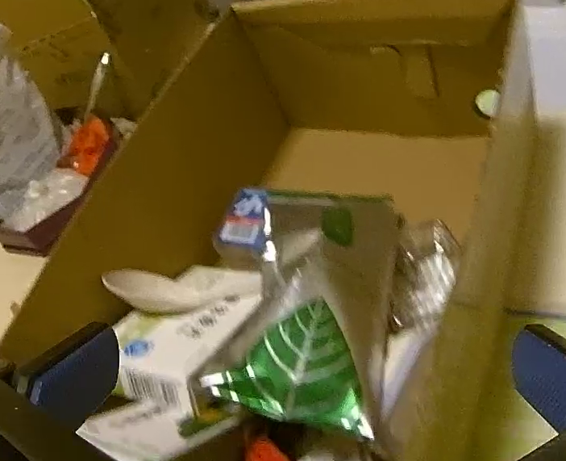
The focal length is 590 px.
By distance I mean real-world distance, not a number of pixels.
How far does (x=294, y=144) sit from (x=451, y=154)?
131 millimetres

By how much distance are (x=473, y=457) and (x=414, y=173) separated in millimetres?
211

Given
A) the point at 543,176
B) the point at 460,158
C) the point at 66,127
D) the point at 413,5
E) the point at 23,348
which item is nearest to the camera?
the point at 23,348

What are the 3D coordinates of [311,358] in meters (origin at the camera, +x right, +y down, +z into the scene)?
(0.012, 0.057, 0.264)

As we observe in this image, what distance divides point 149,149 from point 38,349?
14.0 cm

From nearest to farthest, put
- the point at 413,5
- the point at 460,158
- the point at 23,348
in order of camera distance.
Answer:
the point at 23,348
the point at 413,5
the point at 460,158

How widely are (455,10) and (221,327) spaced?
0.232 meters

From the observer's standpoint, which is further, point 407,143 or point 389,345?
point 407,143

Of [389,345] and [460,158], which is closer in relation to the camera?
[389,345]

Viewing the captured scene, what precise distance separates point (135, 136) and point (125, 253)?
0.070 metres

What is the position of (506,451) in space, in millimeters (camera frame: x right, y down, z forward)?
(115, 118, 287)

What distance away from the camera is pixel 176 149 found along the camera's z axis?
1.270 feet

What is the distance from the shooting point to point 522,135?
0.331 m

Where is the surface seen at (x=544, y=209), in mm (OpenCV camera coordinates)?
(171, -12, 369)

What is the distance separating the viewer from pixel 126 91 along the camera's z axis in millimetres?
1118

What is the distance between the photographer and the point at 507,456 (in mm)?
285

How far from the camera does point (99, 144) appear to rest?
3.329ft

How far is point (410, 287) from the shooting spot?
0.334 m

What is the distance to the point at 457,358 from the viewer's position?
0.749 feet

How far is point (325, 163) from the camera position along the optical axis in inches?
18.30

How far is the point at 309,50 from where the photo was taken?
41.8 centimetres

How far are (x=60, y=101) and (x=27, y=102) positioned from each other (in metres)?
0.134

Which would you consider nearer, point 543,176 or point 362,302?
point 362,302
